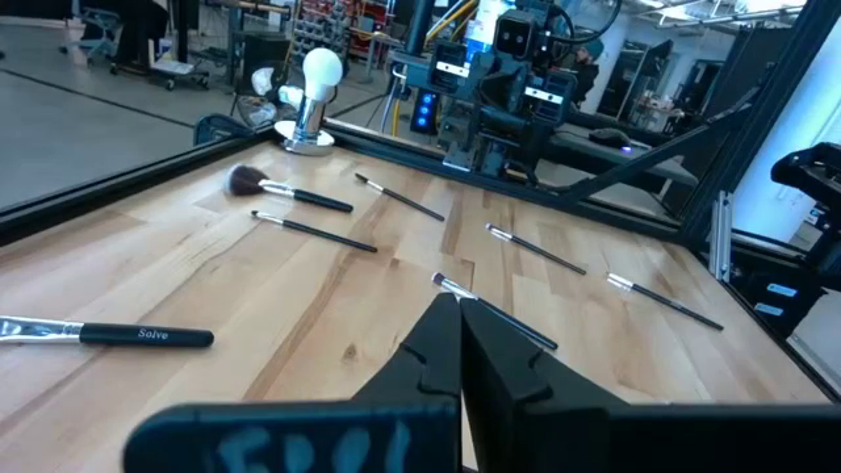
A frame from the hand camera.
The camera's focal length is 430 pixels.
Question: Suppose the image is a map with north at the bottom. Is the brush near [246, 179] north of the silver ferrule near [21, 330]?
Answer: No.

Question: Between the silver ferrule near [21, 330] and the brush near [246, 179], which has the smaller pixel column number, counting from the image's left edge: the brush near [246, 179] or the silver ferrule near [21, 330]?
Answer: The silver ferrule.

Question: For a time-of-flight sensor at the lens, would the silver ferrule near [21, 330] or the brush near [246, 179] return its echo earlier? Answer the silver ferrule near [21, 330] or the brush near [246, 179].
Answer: The silver ferrule.

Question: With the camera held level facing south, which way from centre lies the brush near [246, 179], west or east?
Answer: East.

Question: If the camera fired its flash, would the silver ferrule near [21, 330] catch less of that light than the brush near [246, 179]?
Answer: No.

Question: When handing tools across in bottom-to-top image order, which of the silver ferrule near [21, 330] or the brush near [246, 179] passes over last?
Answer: The brush.

